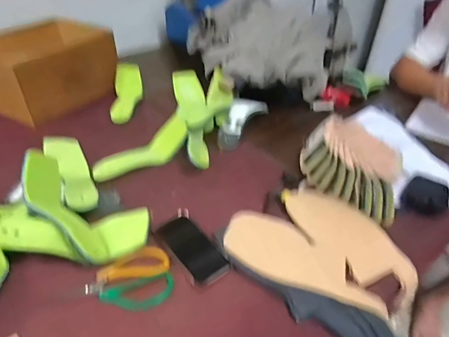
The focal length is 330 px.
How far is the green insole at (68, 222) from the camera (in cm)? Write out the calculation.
Edges: (27, 150), (94, 263)
Actual size ≈ 21.9 cm
Size in the image = sqrt((94 - 27)^2 + (263 - 150)^2) = 131 px
Depth = focal length * actual size / size in the image = 330 * 21.9 / 131 = 55.2 cm
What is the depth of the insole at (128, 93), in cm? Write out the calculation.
Edges: (132, 63), (122, 124)
Actual size ≈ 17.8 cm
Size in the image = sqrt((132 - 122)^2 + (124 - 63)^2) = 62 px
Depth = focal length * actual size / size in the image = 330 * 17.8 / 62 = 94.7 cm
